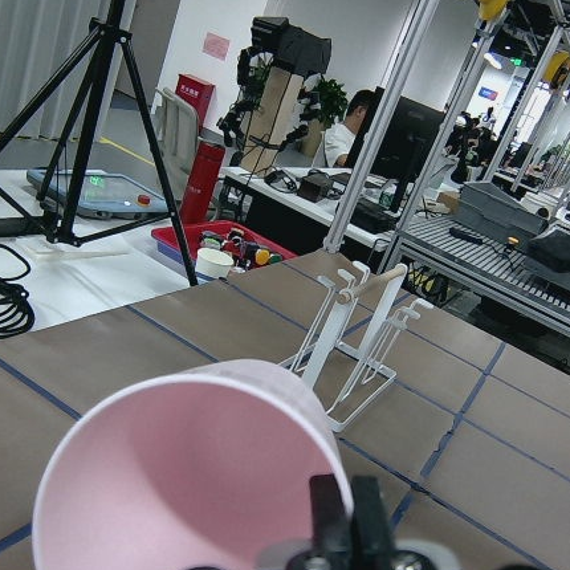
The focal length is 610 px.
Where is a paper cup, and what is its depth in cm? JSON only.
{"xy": [184, 475], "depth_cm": 21.3}
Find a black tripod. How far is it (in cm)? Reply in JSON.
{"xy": [108, 35], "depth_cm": 98.8}
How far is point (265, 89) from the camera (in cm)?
222.4
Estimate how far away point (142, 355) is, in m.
0.795
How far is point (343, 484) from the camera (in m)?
0.148
